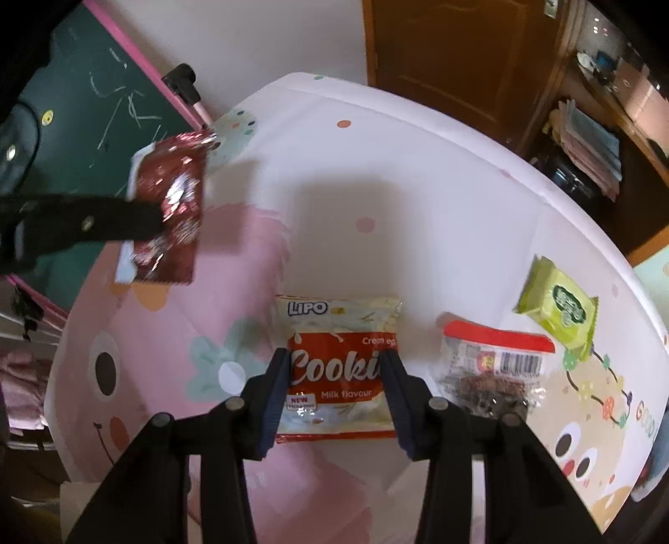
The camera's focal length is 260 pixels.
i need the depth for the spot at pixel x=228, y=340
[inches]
approximately 6.0 inches

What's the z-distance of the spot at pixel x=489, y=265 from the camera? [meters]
approximately 0.144 meters

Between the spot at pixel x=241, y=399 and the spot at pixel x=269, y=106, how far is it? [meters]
approximately 0.283 meters

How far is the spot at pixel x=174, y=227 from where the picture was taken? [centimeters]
approximately 9.7 centimeters

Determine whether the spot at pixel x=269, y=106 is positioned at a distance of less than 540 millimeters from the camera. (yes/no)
yes

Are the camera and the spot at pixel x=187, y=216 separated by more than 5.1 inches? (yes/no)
no

